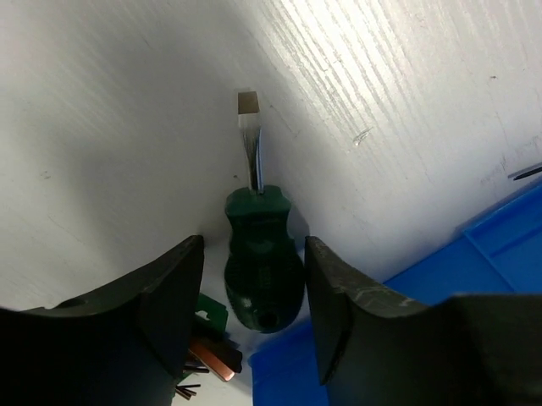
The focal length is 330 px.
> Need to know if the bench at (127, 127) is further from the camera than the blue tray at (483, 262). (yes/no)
no
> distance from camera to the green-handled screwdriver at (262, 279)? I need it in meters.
around 0.123 meters
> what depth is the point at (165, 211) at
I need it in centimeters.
around 14.1 centimeters
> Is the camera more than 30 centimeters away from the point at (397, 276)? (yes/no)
no
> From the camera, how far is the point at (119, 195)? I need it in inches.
around 5.3 inches
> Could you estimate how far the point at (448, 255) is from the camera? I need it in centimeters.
around 15.8 centimeters
